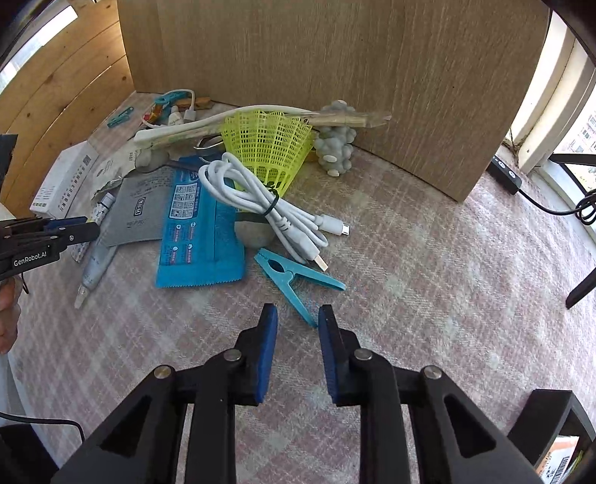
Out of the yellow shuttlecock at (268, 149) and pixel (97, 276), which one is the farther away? Pixel (97, 276).
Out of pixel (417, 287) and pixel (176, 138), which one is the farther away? Pixel (176, 138).
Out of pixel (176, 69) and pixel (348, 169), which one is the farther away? Pixel (176, 69).
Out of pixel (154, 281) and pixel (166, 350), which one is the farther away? Pixel (154, 281).
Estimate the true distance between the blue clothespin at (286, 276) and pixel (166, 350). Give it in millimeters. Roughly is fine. 98 millimeters.
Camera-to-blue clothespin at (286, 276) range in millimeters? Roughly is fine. 130 millimeters.
